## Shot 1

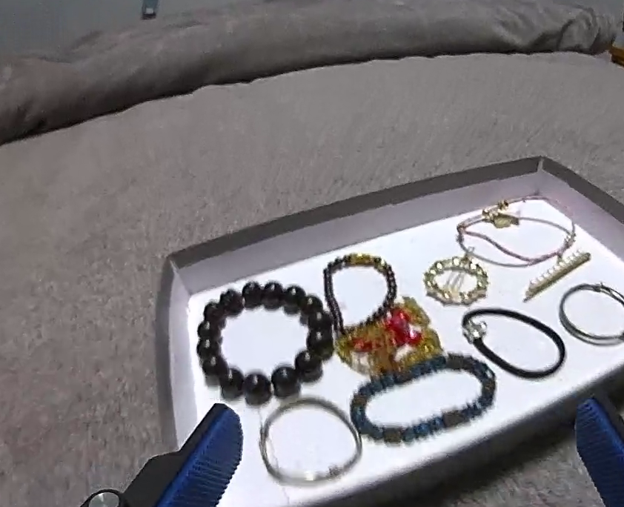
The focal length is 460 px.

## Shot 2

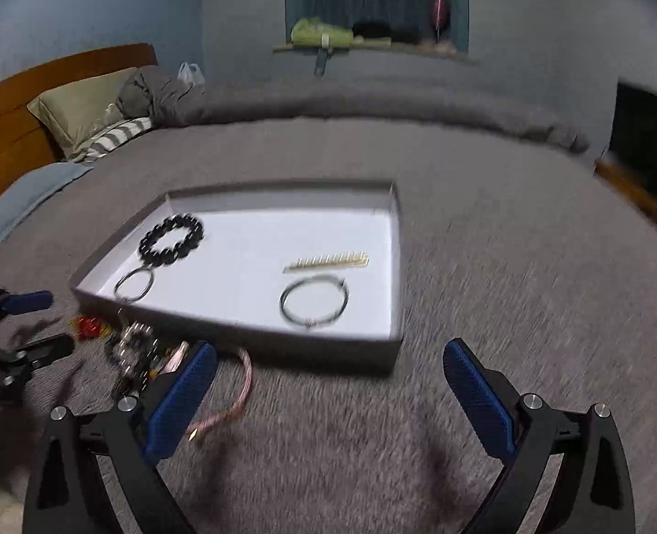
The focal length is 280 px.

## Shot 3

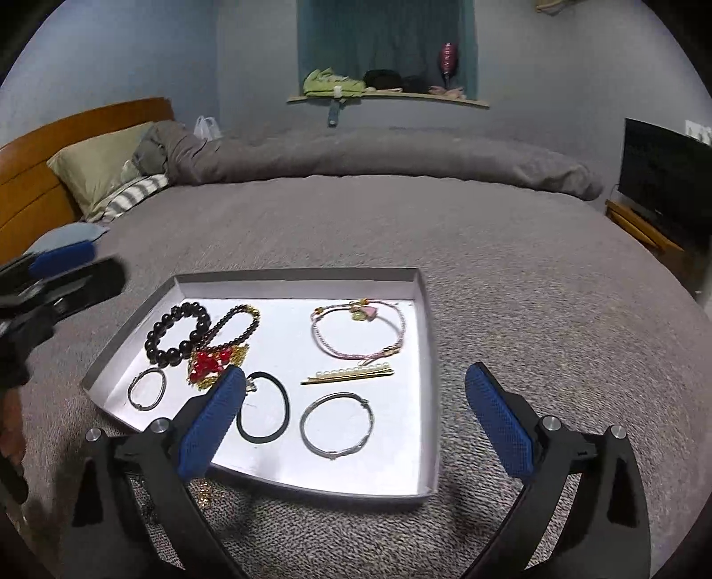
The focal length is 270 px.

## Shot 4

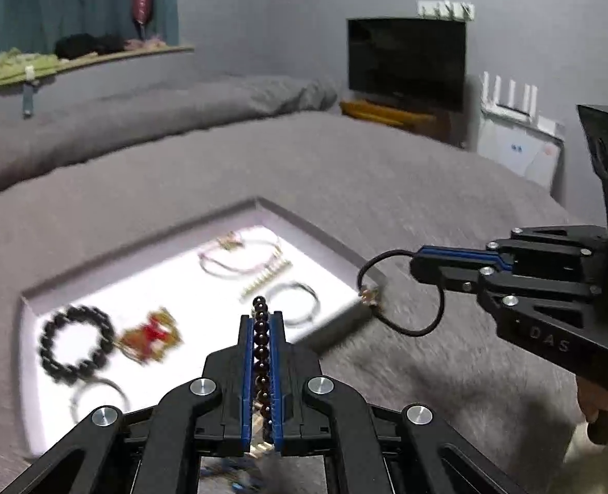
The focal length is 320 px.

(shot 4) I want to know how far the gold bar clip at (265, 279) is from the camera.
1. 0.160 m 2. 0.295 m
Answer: 2. 0.295 m
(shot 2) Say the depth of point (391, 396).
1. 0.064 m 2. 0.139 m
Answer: 2. 0.139 m
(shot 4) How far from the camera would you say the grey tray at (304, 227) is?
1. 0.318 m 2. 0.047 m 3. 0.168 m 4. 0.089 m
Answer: 1. 0.318 m
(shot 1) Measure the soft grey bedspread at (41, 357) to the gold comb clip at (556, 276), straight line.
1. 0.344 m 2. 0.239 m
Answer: 1. 0.344 m
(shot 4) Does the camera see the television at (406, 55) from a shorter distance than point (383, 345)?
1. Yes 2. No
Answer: 2. No
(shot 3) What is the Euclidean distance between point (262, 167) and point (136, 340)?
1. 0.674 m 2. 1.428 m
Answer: 1. 0.674 m
